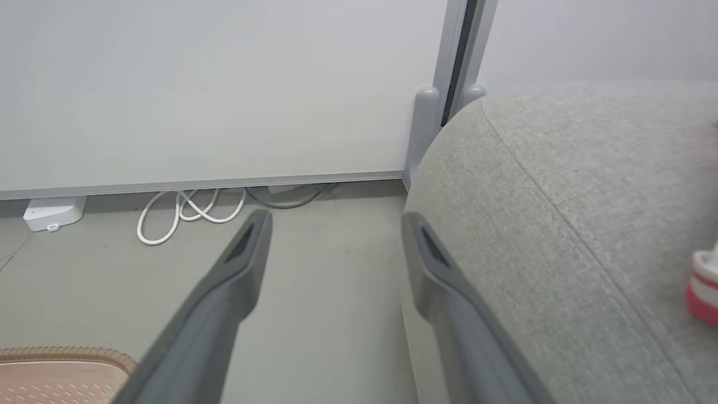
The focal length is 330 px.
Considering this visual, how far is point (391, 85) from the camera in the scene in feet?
1.74

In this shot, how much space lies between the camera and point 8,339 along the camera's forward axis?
0.42 m

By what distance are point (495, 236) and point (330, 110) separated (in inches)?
16.11

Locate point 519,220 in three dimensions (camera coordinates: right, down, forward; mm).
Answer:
(87, 10, 184)

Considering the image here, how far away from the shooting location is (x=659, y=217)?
0.15 meters

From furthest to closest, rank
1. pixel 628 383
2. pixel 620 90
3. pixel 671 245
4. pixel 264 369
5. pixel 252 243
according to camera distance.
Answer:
pixel 264 369
pixel 620 90
pixel 671 245
pixel 628 383
pixel 252 243

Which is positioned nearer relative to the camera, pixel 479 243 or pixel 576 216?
pixel 576 216

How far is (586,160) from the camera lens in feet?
0.61

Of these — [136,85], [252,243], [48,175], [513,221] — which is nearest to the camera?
[252,243]

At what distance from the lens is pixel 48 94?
1.492ft

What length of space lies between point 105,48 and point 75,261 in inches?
14.34

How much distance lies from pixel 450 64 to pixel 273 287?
453mm

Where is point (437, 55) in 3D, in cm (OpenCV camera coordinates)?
(12.0, -22.6, 51.1)

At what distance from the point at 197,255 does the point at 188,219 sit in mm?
97

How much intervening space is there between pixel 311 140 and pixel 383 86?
152mm

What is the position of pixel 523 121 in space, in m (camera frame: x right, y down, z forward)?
(0.115, -0.057, 0.235)

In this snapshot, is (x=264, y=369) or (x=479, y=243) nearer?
(x=479, y=243)

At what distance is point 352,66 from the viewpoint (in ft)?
1.64

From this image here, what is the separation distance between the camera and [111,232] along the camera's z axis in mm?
588

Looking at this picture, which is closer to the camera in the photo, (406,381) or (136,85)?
(406,381)

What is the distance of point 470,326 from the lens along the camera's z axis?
0.218ft

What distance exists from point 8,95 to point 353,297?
0.61m

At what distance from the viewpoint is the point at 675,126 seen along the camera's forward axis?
196mm
